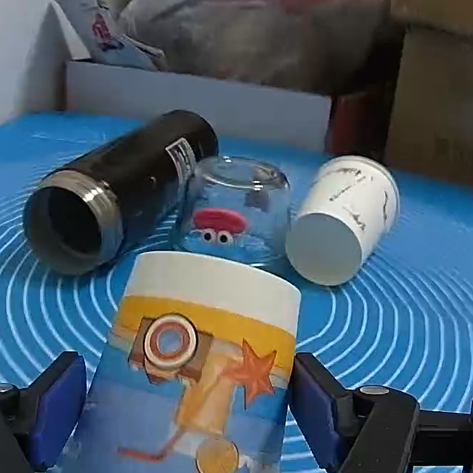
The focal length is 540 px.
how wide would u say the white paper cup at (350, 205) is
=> 0.054 metres
